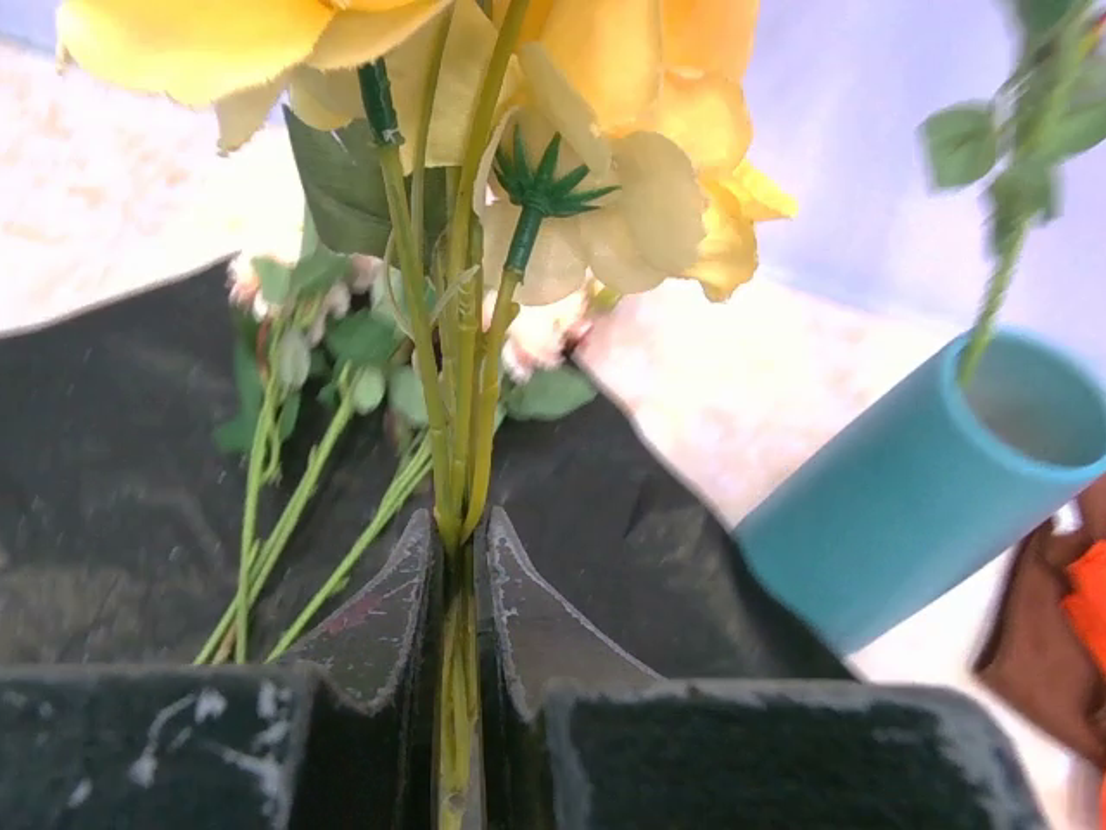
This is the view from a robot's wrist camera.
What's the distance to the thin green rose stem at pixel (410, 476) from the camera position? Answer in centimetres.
about 47.1 cm
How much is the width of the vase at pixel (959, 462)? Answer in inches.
about 3.2 in
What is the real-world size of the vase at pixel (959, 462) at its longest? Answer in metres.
about 0.175 m
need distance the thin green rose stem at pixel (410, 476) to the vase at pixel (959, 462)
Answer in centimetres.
about 29.6 cm
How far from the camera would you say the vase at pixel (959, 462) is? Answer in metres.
about 0.286 m
